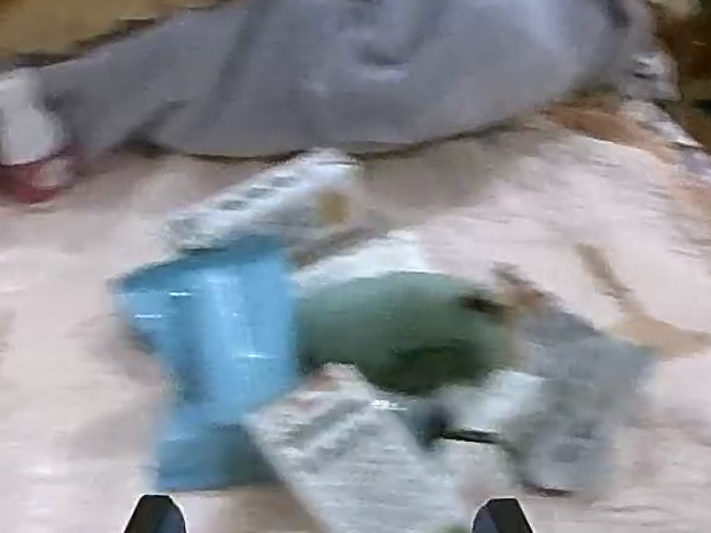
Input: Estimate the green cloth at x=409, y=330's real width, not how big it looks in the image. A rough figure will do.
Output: 6 cm.
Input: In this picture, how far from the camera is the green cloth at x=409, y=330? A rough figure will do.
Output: 34 cm.
